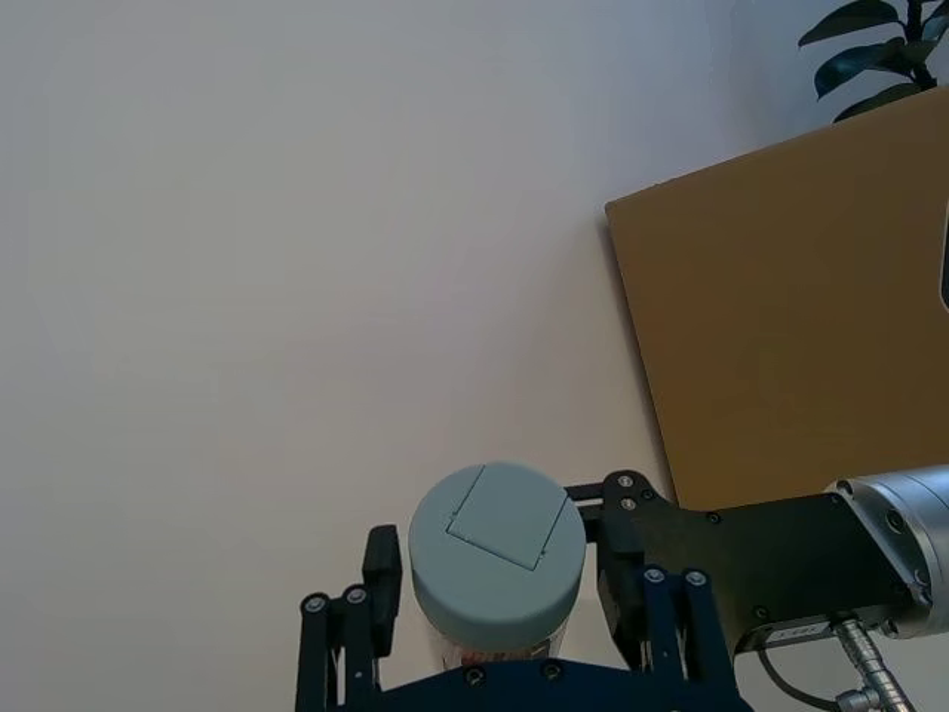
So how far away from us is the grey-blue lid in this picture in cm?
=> About 17.3 centimeters
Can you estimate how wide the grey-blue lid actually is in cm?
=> About 5.0 centimeters
